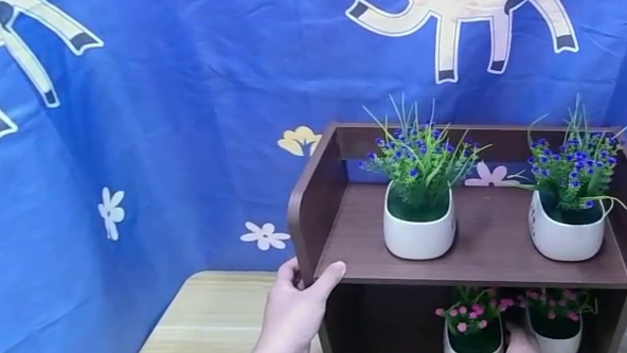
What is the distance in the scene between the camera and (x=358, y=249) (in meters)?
0.638

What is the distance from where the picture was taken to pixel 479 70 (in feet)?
2.023

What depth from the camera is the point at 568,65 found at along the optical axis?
0.587 m

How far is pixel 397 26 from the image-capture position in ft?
1.931

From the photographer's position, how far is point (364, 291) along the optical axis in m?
0.850

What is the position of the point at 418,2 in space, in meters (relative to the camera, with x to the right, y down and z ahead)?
(0.116, -0.224, 0.559)

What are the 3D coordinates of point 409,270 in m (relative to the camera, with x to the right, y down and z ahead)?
(0.111, 0.124, 0.598)

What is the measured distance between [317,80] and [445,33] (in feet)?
0.595

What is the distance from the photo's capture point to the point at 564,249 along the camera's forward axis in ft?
1.825

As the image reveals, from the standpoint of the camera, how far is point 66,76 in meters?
0.697

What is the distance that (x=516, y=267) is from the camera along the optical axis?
0.584 meters

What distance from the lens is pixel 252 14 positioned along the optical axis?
0.619 meters

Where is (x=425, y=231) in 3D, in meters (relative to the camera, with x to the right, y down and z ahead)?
(0.130, 0.073, 0.591)

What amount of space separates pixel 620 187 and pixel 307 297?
40.4cm

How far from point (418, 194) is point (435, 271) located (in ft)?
0.347
